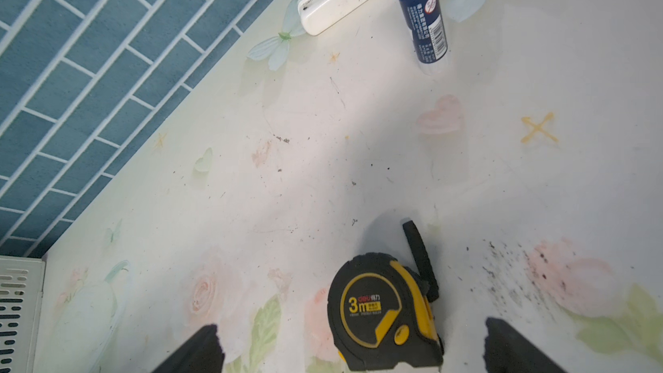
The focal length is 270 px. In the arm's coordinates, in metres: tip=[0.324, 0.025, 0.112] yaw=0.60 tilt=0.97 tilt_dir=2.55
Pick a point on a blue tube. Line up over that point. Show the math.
Blue tube: at (417, 0)
Spot straight below the gripper: (408, 323)
Error right in the image ≈ 0.033 m
Error up in the image ≈ 0.183 m
Image right, in the arm's axes = (cos(yaw), sin(yaw)) = (cos(0.60), sin(0.60)) = (0.825, 0.565)
Image up, in the arm's axes = (-sin(yaw), cos(yaw)) = (-0.565, 0.825)
Move = error right × image right + error up × image up = 0.033 × (0.825, 0.565) + 0.183 × (-0.565, 0.825) = (-0.076, 0.170) m
Goal = tip + move = (0.324, 0.025) + (-0.076, 0.170) = (0.248, 0.195) m
Distance to move = √((-0.076)² + 0.170²) = 0.186 m
Lined up before the move (within 0.02 m)? 0.186 ≥ 0.02, so no
